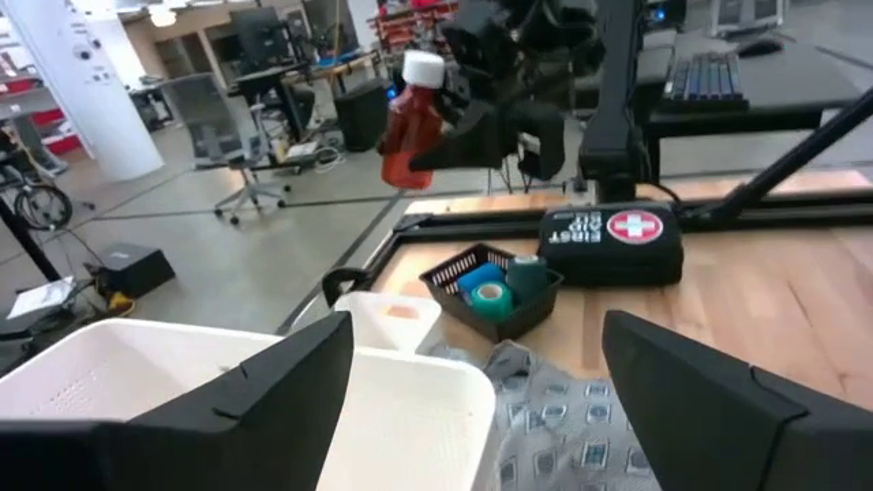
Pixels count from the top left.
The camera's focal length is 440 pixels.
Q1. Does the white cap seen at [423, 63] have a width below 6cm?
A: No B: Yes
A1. B: Yes

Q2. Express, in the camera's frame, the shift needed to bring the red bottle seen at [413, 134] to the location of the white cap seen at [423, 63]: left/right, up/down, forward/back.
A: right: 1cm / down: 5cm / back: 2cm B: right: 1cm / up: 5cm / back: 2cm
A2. B: right: 1cm / up: 5cm / back: 2cm

